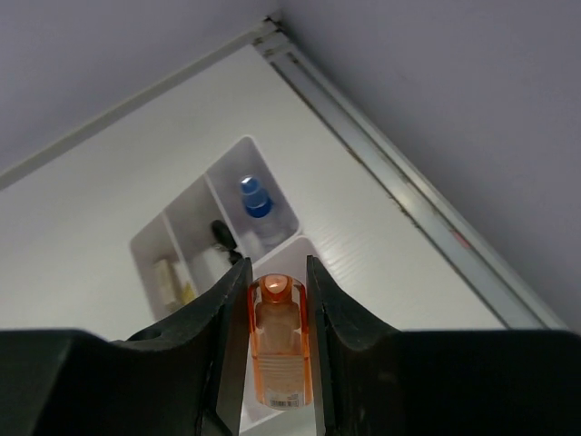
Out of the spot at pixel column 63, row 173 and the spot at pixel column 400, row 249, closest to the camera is the spot at pixel column 400, row 249.
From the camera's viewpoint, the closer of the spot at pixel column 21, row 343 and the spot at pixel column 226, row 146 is the spot at pixel column 21, row 343.
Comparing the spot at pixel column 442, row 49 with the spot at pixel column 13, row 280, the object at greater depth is the spot at pixel column 13, row 280.
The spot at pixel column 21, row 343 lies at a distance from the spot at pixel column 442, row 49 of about 341 millimetres.
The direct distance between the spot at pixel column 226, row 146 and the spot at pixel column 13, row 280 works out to 288 millimetres.
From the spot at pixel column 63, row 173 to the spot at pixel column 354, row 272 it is 382 millimetres.
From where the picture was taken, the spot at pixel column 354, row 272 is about 372 millimetres away.
